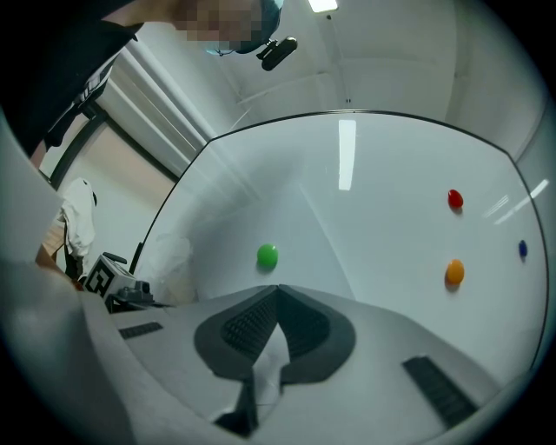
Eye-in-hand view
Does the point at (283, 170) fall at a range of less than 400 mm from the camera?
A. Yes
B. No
A. Yes
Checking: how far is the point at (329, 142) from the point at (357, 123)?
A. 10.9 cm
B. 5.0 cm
A. 10.9 cm
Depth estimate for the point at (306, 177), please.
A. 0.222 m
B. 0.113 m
A. 0.222 m
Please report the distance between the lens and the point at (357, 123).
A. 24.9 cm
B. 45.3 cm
A. 24.9 cm
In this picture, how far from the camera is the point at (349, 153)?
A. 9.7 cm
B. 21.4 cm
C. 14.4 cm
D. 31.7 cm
B. 21.4 cm
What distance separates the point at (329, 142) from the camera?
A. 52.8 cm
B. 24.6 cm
B. 24.6 cm
